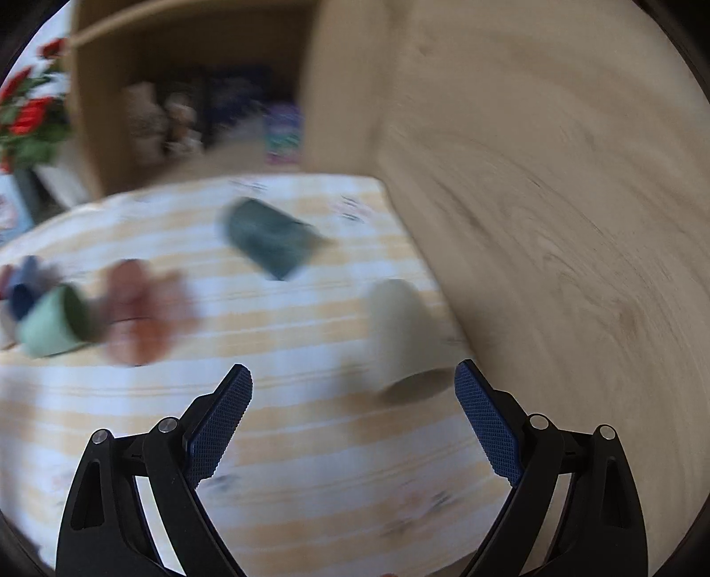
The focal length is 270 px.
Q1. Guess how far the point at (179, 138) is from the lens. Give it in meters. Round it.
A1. 0.47 meters.

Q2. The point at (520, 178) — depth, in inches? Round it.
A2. 7 inches.

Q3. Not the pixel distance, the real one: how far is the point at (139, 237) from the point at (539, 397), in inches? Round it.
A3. 21 inches.

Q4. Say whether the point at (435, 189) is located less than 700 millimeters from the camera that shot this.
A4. Yes.

